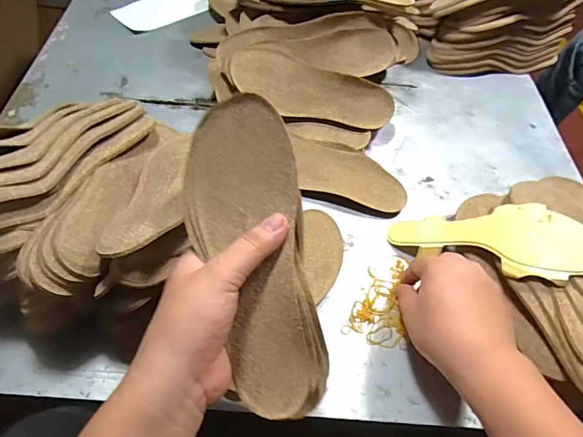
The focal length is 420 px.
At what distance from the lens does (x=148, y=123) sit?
19.38 inches

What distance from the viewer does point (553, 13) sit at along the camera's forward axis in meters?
0.76

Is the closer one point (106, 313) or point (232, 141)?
point (232, 141)

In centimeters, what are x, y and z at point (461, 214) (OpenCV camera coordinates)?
(21.4, -0.5, 54.3)

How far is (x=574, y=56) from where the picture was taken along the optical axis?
2.994ft

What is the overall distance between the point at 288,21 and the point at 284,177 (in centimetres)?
40.5

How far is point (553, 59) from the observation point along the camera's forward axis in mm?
830

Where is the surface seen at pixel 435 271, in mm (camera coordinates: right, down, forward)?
(138, 51, 412)

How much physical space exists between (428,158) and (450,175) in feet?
0.14

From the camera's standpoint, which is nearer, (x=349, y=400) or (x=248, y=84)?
(x=349, y=400)

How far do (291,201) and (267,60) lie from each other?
0.37m

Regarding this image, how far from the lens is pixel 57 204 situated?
0.41m

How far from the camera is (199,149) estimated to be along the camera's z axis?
0.35 meters

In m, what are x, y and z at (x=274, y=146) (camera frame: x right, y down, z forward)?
(-0.014, -0.058, 0.337)

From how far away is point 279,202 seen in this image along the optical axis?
0.34 metres

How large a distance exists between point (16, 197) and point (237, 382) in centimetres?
26.7

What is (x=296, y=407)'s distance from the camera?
30.6 centimetres

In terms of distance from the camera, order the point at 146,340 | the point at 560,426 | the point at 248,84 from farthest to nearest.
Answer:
1. the point at 248,84
2. the point at 560,426
3. the point at 146,340

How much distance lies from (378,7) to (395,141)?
0.20 meters

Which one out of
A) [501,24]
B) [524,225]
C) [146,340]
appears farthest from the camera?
[501,24]

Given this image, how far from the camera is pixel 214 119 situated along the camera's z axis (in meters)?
0.35

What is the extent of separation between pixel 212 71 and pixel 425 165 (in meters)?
0.35

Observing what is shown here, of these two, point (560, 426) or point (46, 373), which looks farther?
point (46, 373)
